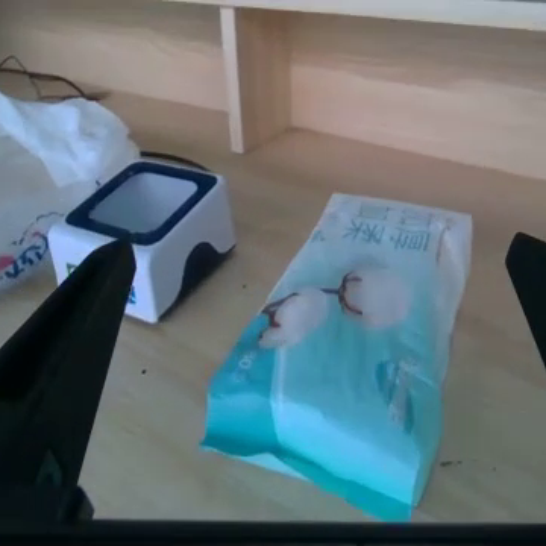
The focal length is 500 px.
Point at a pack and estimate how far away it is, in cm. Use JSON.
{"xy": [345, 357], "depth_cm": 24.5}
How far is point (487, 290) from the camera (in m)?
0.379
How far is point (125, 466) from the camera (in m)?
0.272
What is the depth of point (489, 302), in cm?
36.8
